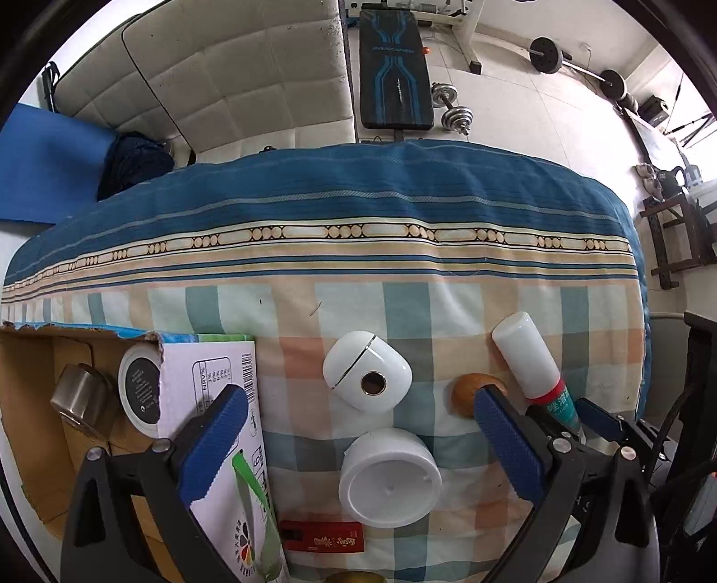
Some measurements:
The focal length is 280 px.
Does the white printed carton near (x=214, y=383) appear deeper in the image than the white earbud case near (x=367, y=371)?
no
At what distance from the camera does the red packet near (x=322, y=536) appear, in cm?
15.7
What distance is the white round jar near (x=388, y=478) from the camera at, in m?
0.142
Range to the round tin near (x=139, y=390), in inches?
5.6
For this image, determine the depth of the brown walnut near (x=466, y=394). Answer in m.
0.161
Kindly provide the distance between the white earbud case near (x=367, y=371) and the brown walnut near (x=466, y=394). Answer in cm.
6.7
